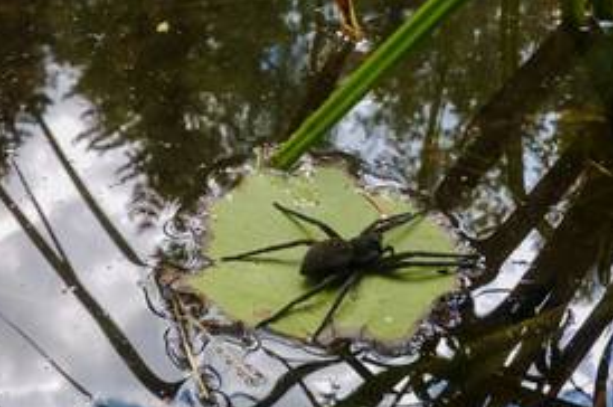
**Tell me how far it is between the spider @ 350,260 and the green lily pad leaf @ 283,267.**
0.8 in.

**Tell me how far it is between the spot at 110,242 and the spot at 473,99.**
5.3 in.

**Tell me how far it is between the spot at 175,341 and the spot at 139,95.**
4.4 in.

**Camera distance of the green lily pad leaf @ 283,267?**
16.4 in.

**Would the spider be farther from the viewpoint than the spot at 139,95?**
No.

